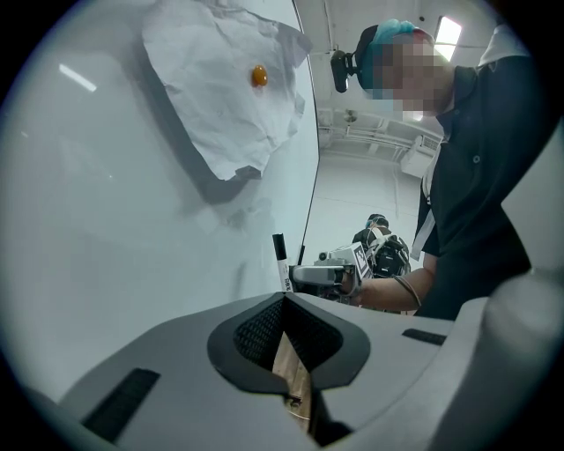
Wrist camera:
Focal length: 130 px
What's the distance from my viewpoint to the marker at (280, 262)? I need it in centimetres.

18.9 cm.

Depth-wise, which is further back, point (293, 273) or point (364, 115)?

Point (364, 115).

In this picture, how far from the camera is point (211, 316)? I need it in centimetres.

6.3 cm.

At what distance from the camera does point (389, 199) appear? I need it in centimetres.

197.0 cm.

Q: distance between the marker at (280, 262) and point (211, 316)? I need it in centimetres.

13.2 cm.

